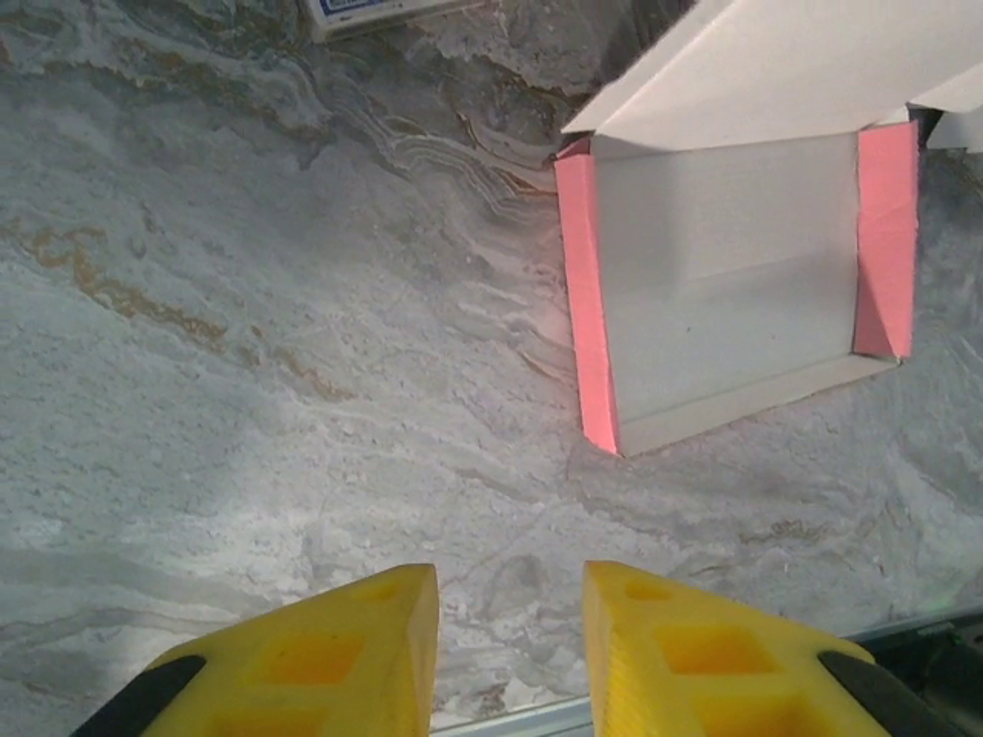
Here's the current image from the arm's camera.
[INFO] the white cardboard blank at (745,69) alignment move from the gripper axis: 8.5 centimetres to the right, 7.6 centimetres up
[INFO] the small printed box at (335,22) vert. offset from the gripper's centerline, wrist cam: 9.0 centimetres up
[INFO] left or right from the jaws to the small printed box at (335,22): left
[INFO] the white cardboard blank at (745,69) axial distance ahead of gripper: 17.2 centimetres
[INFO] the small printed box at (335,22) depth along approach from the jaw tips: 16.0 centimetres
